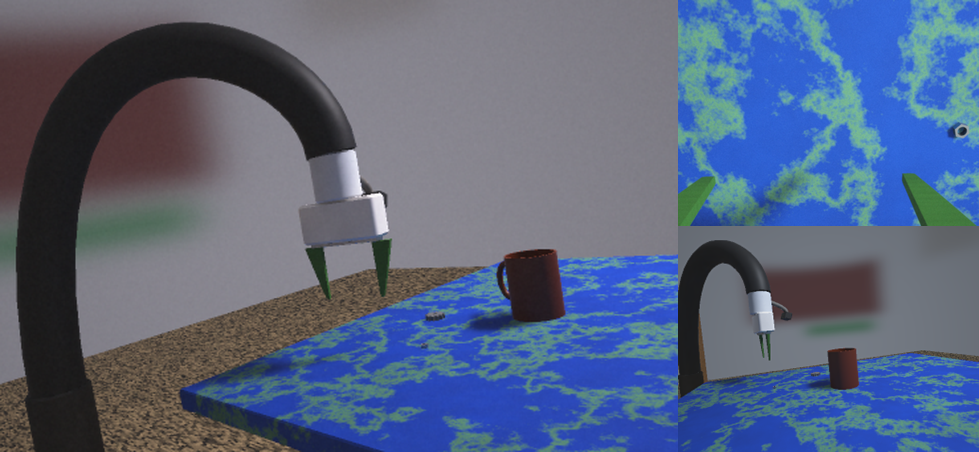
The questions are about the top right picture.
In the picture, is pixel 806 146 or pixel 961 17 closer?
pixel 961 17

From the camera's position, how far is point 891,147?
0.22 meters

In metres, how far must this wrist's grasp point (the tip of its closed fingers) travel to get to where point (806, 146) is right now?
0.08

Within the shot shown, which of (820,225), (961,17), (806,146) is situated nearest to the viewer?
(961,17)

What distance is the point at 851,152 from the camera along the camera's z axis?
0.739 ft

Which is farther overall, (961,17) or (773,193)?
(773,193)

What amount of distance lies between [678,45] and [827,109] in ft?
0.36

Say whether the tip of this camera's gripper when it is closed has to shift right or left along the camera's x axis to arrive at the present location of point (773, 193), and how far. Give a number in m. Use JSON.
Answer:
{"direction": "left", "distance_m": 0.033}

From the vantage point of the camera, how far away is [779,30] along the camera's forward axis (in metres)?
0.20

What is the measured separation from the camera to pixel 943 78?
207mm

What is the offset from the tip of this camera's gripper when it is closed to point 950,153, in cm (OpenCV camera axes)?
(10.1, -0.1, 8.0)

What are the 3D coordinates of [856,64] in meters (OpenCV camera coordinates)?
(0.019, -0.033, 0.204)

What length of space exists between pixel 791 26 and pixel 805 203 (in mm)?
135

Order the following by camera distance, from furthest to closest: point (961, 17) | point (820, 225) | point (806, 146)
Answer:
point (820, 225), point (806, 146), point (961, 17)

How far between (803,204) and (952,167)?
11.9cm

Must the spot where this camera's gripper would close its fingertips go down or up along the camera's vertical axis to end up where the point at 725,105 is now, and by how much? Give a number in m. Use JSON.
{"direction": "up", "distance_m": 0.037}

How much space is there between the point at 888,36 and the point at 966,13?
0.05 meters

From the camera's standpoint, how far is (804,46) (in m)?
0.20

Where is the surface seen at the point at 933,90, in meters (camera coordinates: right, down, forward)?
(0.073, -0.015, 0.210)

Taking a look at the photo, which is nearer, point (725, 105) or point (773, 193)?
point (725, 105)

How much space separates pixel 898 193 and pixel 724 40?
17.0 cm

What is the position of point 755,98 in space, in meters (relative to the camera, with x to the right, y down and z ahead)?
(-0.052, -0.010, 0.211)

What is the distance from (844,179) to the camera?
23.2 centimetres

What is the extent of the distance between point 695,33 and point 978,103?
198mm

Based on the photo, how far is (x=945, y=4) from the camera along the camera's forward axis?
19.2 cm

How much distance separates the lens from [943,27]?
196 mm

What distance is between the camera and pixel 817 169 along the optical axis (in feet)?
0.75
